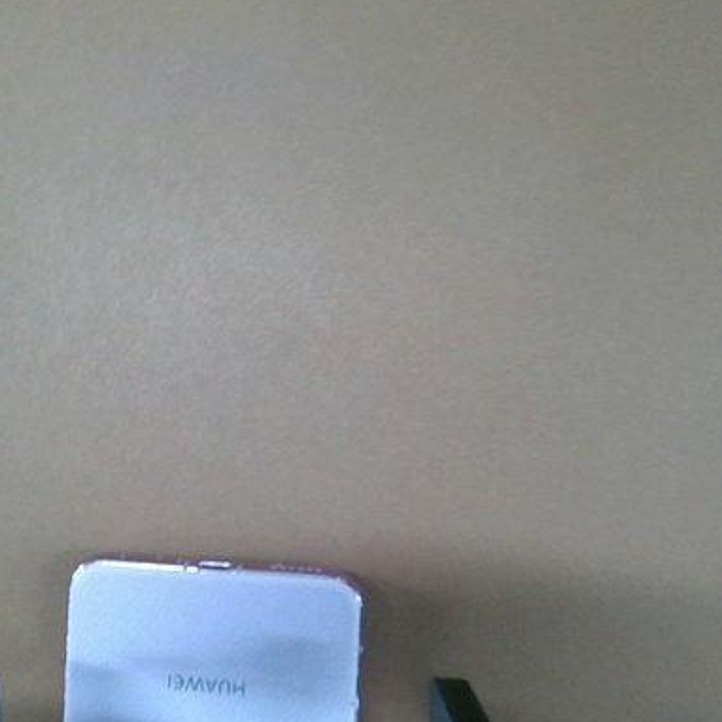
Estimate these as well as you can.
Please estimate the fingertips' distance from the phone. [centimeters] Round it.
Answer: 2 centimetres
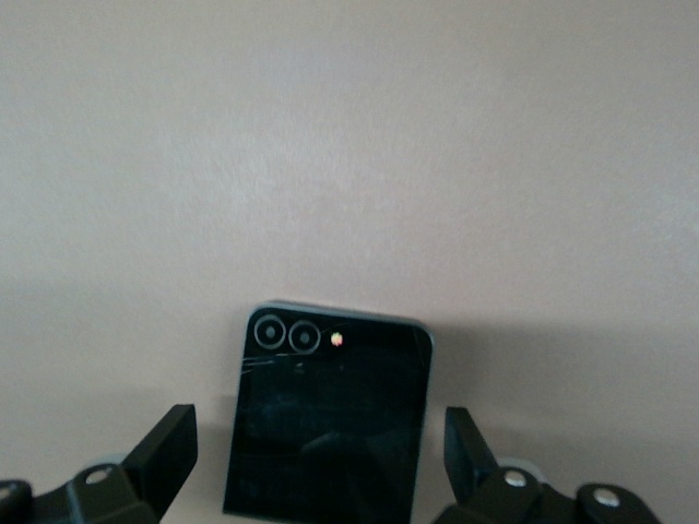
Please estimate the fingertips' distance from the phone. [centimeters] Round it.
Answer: 1 centimetre
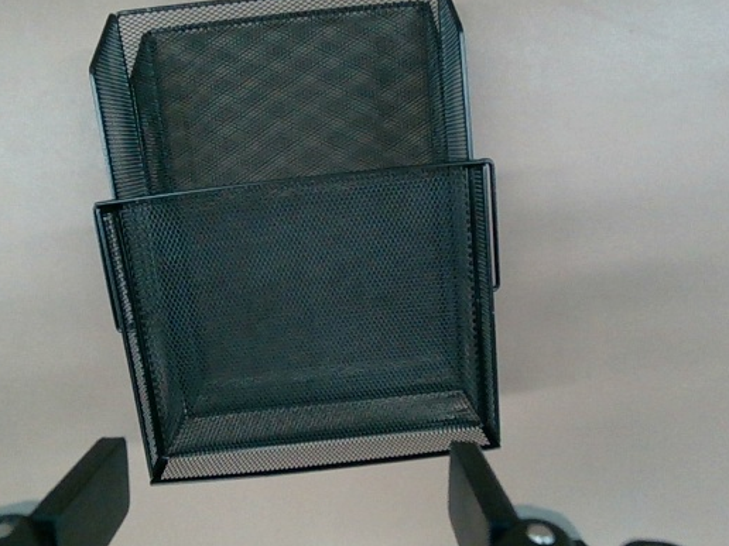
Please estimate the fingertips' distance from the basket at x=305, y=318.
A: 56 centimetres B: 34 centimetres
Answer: B
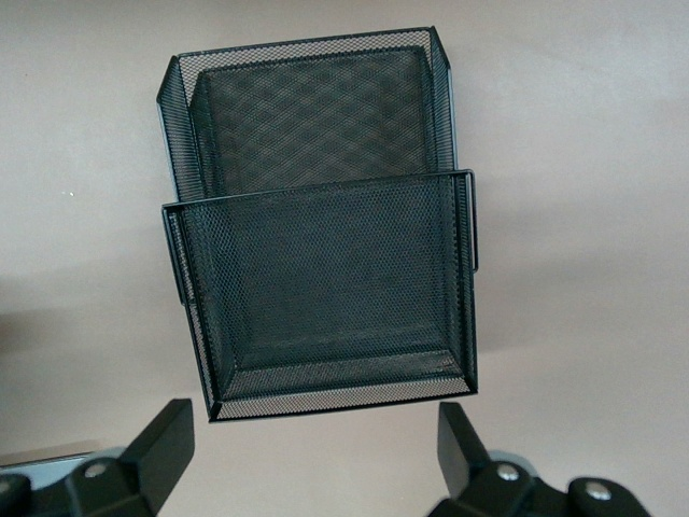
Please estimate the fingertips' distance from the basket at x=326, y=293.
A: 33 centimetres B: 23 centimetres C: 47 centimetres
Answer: A
